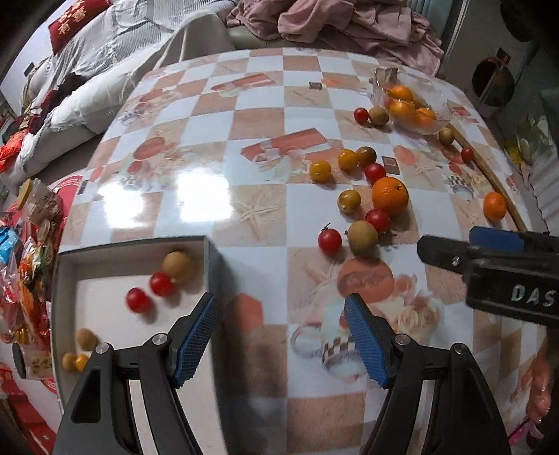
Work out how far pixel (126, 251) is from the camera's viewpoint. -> 15.9 centimetres.
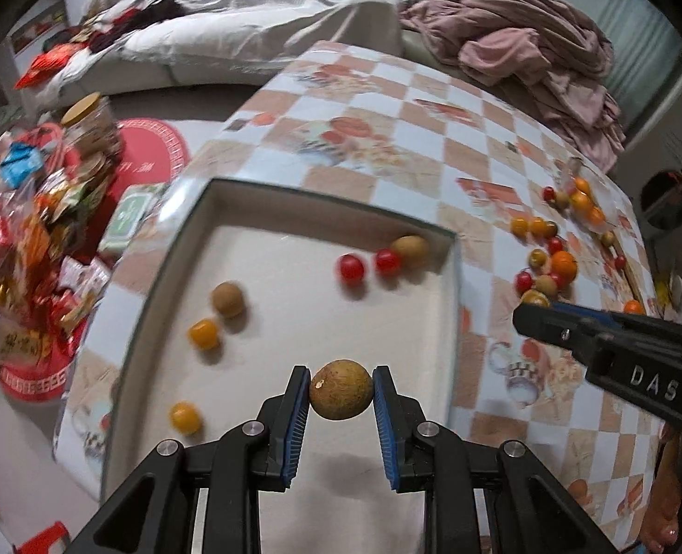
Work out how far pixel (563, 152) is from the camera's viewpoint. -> 39.2 centimetres.
